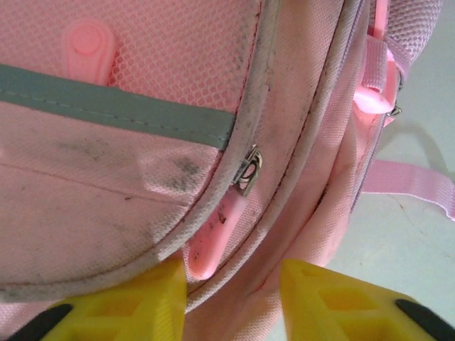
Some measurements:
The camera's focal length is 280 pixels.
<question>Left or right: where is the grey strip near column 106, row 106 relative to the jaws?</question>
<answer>Left.</answer>
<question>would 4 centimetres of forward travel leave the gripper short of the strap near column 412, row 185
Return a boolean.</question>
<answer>True</answer>
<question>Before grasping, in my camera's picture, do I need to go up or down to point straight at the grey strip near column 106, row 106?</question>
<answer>Up.</answer>
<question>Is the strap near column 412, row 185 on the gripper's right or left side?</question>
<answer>Right.</answer>
